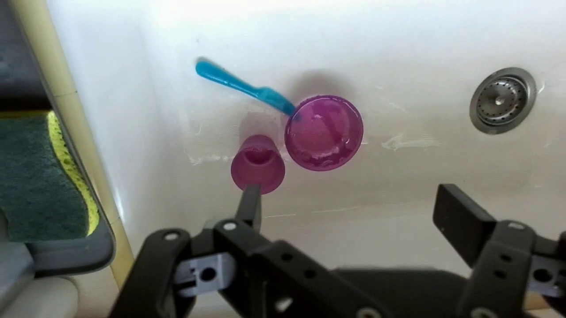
how much farther is the purple cup located at (258,166) compared to the sponge located at (40,176)
Use millimeters. No need to be exact. Write numbers in words. Two hundred forty-eight millimetres
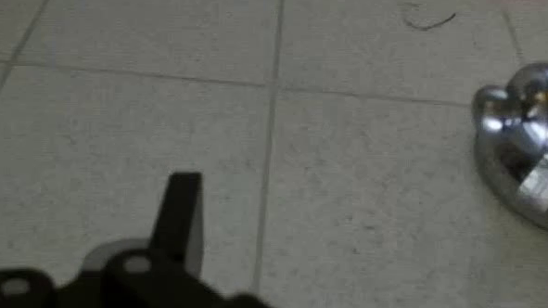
how much farther is the point at (289,74) compared to the point at (459,228)
Use millimeters. No need to be exact. Write numbers in words. Forty-nine millimetres
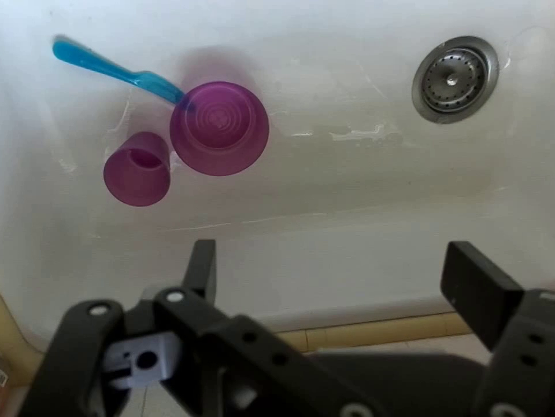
how much farther is the purple bowl located at (221,163) compared to the point at (139,349)
Use millimeters. No need to be exact. Write numbers in words. Four hundred thirty-six millimetres
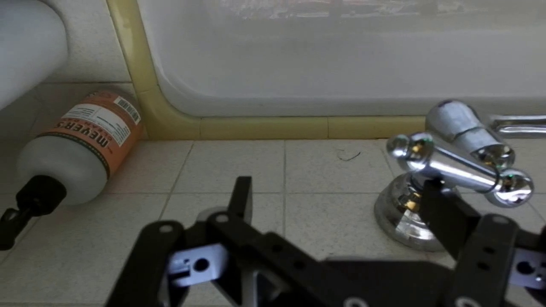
how much farther is the point at (534,17) compared to the orange-labelled bottle located at (96,124)
Use millimeters. No need to be exact. Write numbers in words. One hundred fifty-seven millimetres
